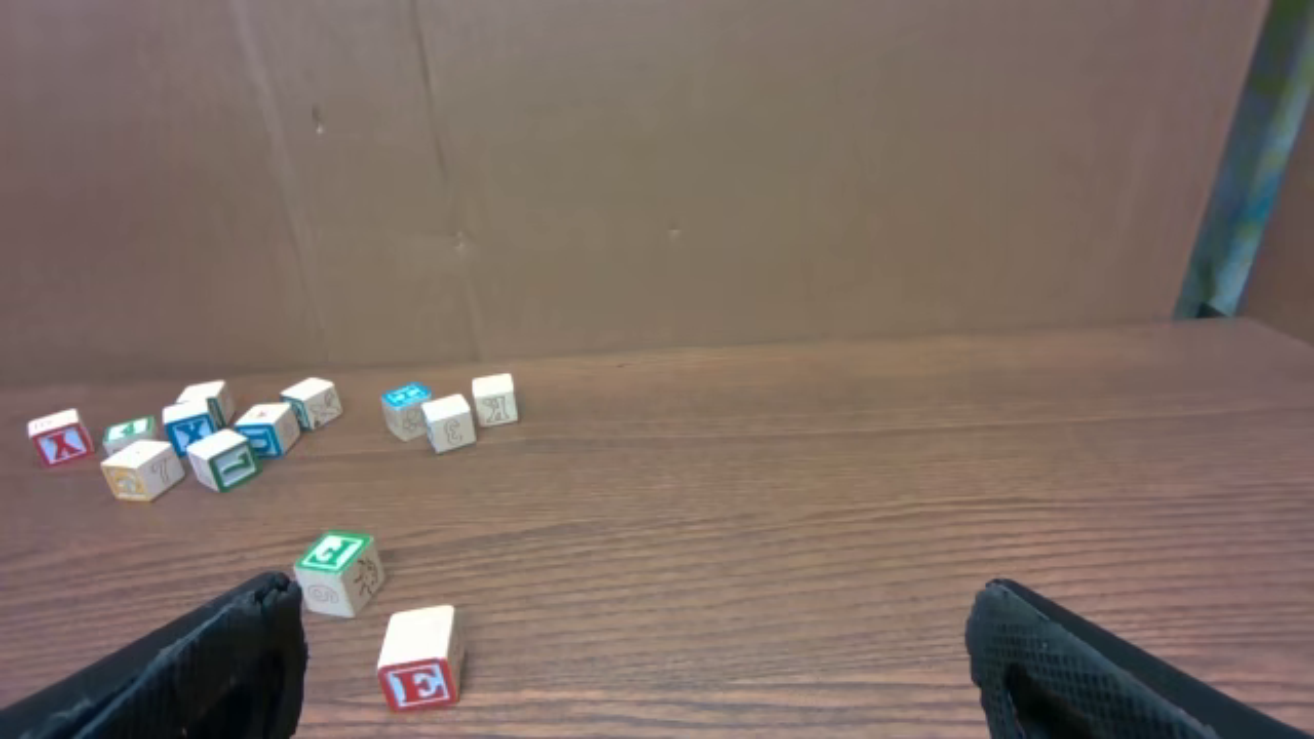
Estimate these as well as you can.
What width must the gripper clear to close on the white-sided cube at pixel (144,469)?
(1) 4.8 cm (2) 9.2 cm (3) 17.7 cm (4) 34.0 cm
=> 1
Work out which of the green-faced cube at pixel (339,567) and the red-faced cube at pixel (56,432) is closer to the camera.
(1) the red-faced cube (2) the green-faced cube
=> 2
